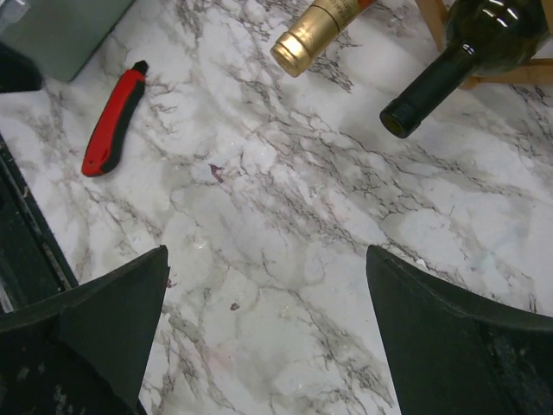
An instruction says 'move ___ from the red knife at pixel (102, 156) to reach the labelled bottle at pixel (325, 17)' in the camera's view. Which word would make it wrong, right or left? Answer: left
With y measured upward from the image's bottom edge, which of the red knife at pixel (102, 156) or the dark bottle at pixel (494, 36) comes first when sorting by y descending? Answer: the dark bottle
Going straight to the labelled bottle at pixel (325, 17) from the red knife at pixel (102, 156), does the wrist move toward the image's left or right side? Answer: right
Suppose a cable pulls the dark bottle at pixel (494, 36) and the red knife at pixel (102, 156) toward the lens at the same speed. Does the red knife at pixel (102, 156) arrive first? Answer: no
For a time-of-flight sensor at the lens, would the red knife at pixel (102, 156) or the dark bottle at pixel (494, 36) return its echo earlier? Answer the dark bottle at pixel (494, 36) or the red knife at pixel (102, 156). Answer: the dark bottle
